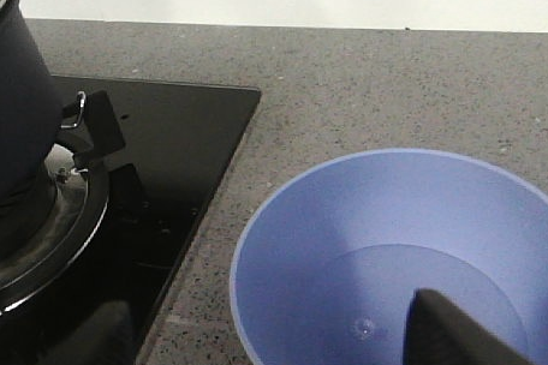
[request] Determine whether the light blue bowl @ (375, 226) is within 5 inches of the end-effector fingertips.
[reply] No
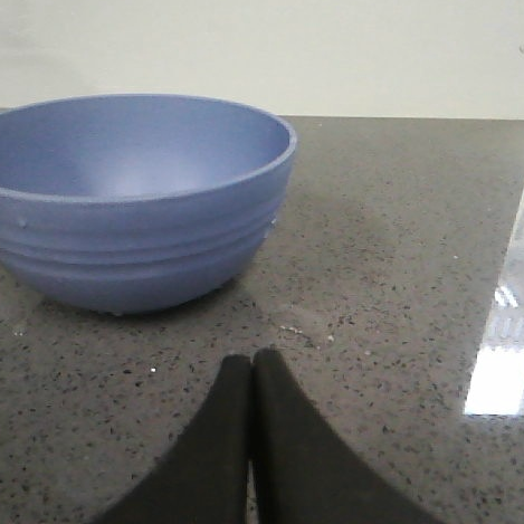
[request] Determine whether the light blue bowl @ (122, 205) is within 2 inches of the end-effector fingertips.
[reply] No
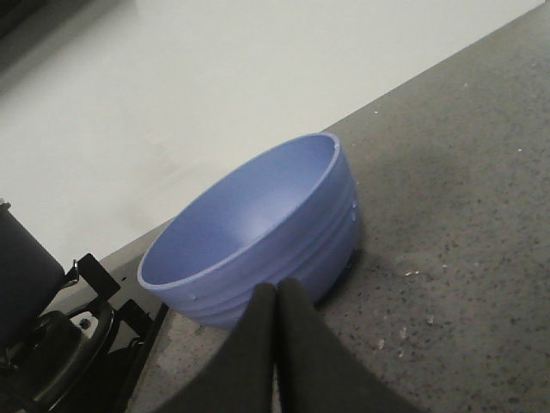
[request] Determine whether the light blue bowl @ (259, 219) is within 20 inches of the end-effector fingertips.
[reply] Yes
